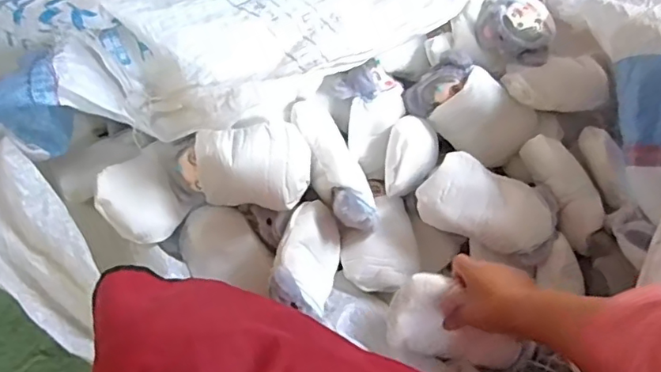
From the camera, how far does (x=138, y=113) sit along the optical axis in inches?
26.59

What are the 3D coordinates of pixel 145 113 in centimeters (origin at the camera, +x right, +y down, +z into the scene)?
(-23.2, -9.1, 68.1)

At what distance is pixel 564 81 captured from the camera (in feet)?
2.486

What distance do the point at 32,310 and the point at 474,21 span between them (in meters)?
0.700

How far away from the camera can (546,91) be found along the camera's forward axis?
2.458 feet

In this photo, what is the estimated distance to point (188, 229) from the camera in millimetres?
732

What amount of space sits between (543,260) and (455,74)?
0.275 metres

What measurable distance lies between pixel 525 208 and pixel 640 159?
14.5cm

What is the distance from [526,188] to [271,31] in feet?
1.291

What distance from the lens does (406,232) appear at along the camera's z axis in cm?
76.4

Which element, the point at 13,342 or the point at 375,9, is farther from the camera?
the point at 13,342

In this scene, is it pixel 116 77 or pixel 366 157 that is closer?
pixel 116 77

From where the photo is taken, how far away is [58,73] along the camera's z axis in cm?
60.5

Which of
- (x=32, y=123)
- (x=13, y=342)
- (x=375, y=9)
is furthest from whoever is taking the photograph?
(x=13, y=342)

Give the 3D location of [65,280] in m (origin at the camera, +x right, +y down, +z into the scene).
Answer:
(-0.320, 0.114, 0.655)

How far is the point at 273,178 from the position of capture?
0.665m

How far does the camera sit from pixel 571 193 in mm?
710

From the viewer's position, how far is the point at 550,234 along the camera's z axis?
27.83 inches

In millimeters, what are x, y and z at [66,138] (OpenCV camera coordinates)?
(-326, -59, 669)

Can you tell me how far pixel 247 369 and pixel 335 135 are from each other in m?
0.417

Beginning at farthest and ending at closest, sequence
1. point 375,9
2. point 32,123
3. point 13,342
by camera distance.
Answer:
point 13,342 → point 375,9 → point 32,123

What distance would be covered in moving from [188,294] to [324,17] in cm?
38.1

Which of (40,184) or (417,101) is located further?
(417,101)
